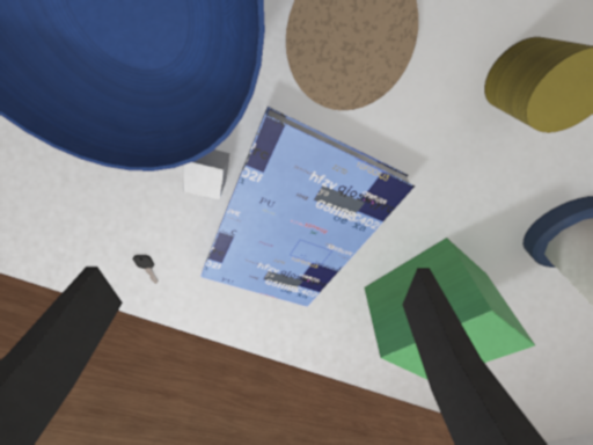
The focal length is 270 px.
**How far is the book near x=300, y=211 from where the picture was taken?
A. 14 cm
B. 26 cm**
B. 26 cm

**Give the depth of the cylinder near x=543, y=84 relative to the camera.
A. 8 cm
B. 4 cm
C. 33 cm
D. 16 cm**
D. 16 cm

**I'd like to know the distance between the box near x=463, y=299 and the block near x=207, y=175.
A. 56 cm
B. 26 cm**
B. 26 cm

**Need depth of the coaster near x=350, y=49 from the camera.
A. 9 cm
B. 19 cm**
B. 19 cm

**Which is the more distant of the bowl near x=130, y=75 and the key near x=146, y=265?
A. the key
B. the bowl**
A. the key

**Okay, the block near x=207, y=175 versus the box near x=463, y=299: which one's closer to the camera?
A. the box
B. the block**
B. the block

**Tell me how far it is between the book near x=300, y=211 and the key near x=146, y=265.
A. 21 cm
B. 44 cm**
A. 21 cm

